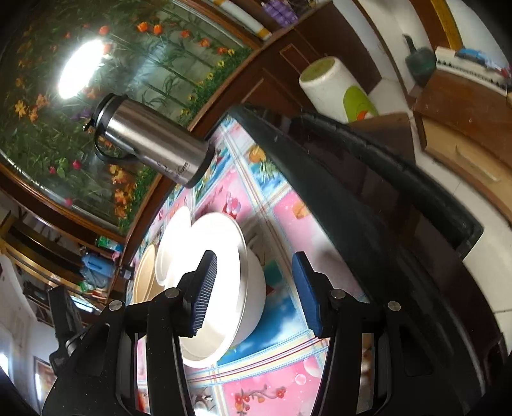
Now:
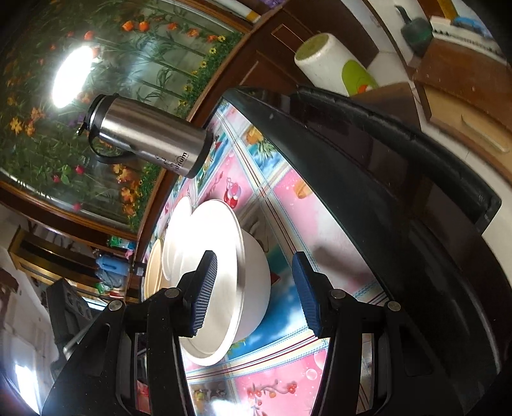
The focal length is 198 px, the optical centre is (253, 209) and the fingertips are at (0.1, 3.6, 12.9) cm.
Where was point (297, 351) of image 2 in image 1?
[287, 357]
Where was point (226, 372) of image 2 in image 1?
[213, 378]
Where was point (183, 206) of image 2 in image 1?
[183, 215]
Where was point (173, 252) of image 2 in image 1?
[168, 259]
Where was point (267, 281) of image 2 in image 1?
[262, 292]
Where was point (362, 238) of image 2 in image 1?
[354, 259]
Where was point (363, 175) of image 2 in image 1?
[357, 202]
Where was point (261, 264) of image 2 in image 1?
[258, 275]
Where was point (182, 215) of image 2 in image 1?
[180, 223]
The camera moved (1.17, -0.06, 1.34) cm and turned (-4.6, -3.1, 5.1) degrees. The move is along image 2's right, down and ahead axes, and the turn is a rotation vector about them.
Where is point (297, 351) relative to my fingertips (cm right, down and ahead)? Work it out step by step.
Same point in image 1: (287, 357)
Lens distortion: too large to triangulate
Depth by eye ≈ 11.7 cm
Right of the camera ≈ 3.3 cm
Down from the camera ≈ 10.6 cm
From the fingertips = (right, down, depth) - fingertips = (3.3, 10.6, 11.7) - (0.1, 3.6, 12.9) = (3.2, 7.0, -1.2) cm
Would closing now pinch that exact spot? no
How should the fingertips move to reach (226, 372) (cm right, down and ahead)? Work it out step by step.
Same point in image 1: (213, 378)
Lens distortion: too large to triangulate
Depth by eye ≈ 16.7 cm
Right of the camera ≈ -3.1 cm
Down from the camera ≈ 18.7 cm
From the fingertips = (right, down, depth) - fingertips = (-3.1, 18.7, 16.7) - (0.1, 3.6, 12.9) = (-3.2, 15.1, 3.8) cm
Would closing now pinch that exact spot? no
